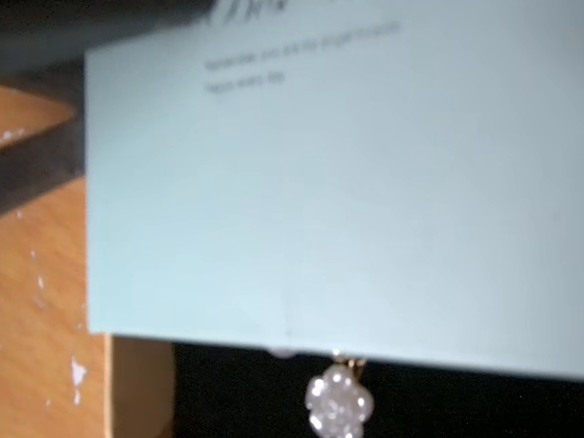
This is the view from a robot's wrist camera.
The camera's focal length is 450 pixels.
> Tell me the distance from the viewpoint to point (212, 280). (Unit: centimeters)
7.7 cm
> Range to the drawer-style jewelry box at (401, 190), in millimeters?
62 mm
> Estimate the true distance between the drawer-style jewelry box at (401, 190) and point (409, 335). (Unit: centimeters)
1.9 cm
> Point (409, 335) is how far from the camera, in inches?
2.3 in
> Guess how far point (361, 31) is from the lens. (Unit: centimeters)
6.7 cm
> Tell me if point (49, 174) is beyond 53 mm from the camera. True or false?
true
